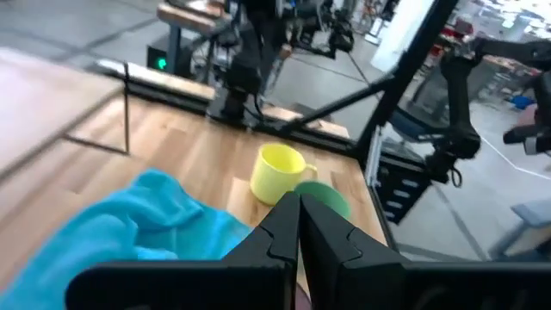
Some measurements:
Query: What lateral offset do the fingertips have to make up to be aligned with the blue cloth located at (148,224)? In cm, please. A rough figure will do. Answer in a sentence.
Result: Laterally, the blue cloth located at (148,224) lies away from the gripper tips by 19 cm to the left.
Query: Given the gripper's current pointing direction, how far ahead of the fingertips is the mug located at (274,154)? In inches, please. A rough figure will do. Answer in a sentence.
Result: Along the gripper's pointing direction, the mug located at (274,154) lies ahead of the fingertips by 16 in.
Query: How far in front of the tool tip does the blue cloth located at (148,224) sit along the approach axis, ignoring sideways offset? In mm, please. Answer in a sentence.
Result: Measured along the approach axis, the fingertips are short of the blue cloth located at (148,224) by 232 mm.
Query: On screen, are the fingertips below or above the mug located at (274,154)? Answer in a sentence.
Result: In the photo, the fingertips are below the mug located at (274,154).
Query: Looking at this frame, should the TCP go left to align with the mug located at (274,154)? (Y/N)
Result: Y
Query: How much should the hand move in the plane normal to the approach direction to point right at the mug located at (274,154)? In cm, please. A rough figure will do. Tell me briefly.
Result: You'd move 2 cm to the left and 13 cm down.
